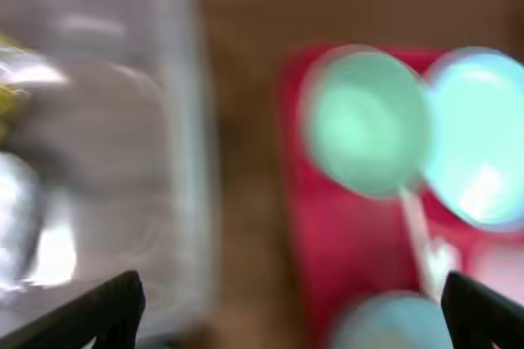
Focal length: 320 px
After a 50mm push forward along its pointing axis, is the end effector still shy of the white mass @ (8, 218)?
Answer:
yes
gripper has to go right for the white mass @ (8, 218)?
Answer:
no
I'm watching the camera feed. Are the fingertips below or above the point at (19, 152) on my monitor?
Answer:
below
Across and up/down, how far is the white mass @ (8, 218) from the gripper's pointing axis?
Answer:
167mm to the left, then 30mm down
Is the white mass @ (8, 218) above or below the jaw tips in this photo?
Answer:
above
